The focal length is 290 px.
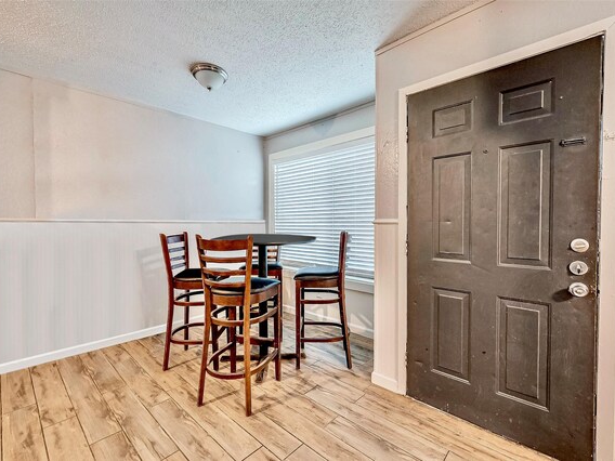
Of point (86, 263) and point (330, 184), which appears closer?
point (86, 263)

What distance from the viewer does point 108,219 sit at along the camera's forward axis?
2.86 m

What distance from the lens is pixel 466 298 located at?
167cm

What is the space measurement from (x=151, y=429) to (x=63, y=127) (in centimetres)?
262

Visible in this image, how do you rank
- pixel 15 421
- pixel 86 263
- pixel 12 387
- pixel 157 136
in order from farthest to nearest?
1. pixel 157 136
2. pixel 86 263
3. pixel 12 387
4. pixel 15 421

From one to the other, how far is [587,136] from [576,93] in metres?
0.22

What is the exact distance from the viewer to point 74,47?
6.86 ft

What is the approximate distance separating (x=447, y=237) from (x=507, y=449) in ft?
3.77

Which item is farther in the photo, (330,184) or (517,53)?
(330,184)

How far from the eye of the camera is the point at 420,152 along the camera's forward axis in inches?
72.1

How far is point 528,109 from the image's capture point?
56.4 inches

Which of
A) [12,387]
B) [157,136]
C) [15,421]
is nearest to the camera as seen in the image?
[15,421]

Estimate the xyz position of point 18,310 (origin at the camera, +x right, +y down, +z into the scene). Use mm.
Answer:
(-2316, 640, 2366)

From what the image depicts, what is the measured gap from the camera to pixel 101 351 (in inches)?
106

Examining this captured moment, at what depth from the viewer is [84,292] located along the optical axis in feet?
8.75

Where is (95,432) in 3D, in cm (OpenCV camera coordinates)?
(-118, 113, 164)

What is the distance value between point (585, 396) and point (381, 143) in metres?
1.78

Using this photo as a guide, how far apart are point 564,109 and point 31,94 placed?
12.4 feet

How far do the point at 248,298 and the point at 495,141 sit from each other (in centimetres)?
169

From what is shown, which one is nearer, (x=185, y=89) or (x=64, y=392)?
(x=64, y=392)

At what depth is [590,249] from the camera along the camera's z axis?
4.24ft

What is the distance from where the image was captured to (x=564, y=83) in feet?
4.40

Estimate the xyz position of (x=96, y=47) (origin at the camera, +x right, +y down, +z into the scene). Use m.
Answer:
(-1.50, -1.31, 2.09)
